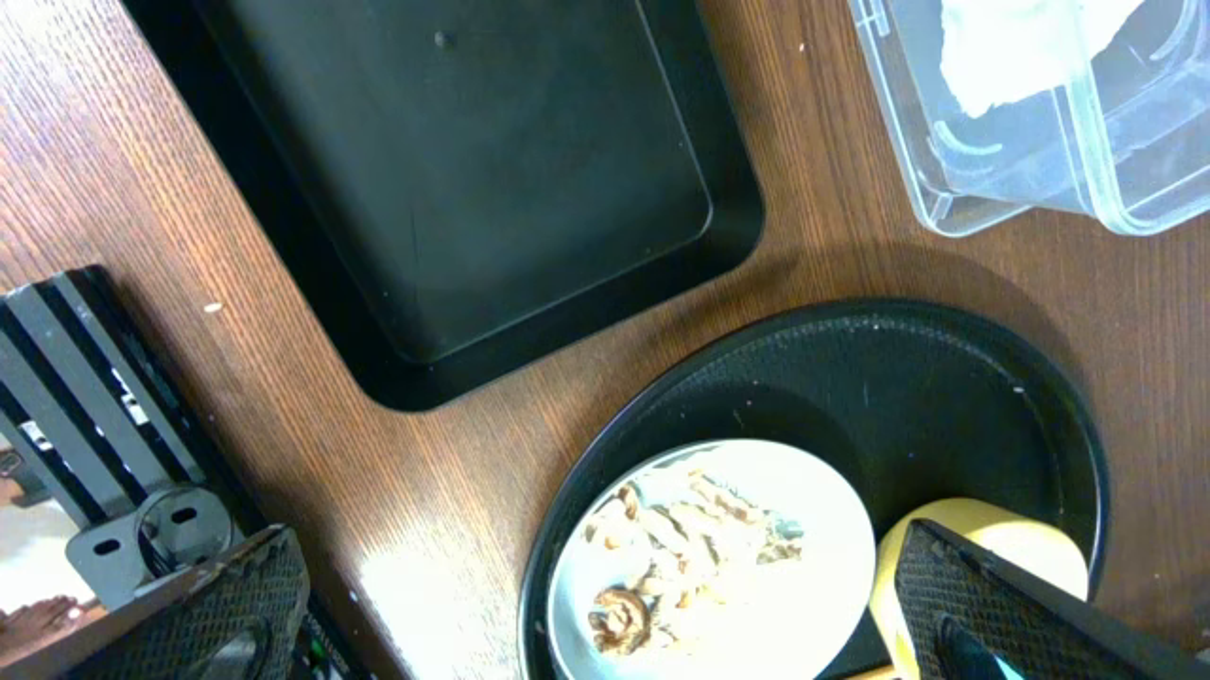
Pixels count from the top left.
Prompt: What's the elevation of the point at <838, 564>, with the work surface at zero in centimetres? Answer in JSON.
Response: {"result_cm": 1.6}

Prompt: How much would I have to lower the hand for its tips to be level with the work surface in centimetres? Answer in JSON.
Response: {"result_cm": 21.2}

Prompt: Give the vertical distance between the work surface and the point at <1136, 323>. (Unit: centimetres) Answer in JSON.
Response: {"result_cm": 0.0}

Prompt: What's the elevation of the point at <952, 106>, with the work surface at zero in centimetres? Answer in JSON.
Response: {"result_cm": 2.0}

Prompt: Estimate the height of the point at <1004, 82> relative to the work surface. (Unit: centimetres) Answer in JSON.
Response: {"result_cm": 3.9}

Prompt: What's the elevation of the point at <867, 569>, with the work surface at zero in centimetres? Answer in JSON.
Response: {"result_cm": 2.2}

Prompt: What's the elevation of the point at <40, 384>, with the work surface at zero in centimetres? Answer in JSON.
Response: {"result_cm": 2.1}

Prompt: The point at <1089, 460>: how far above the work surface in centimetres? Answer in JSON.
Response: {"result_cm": 1.9}

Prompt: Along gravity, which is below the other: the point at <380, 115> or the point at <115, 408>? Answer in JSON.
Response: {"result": "point at <380, 115>"}

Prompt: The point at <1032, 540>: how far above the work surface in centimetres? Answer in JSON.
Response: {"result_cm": 5.0}

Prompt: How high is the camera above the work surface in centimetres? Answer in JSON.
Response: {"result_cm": 29.4}

